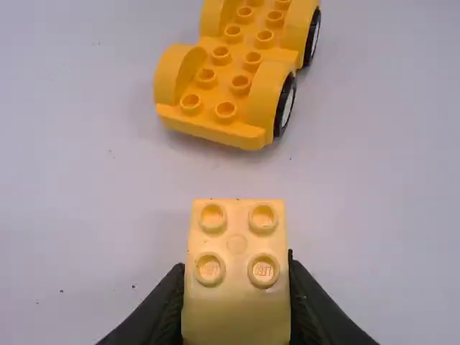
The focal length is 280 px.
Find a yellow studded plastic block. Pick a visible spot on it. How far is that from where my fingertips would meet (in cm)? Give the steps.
Where the fingertips would meet: at (237, 277), depth ≈ 9.5 cm
Yellow studded plastic block: at (237, 303), depth ≈ 8.1 cm
Forward = object depth − fingertip depth = 8.1 − 9.5 = -1.4 cm
Right of the fingertips ≈ 0.0 cm
Down from the fingertips ≈ 0.3 cm
Total distance = √(forward² + right² + down²) = √((-1.4)² + 0.0² + 0.3²) = 1.4 cm
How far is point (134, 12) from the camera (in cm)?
19.7
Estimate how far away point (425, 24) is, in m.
0.16
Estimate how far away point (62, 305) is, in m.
0.11
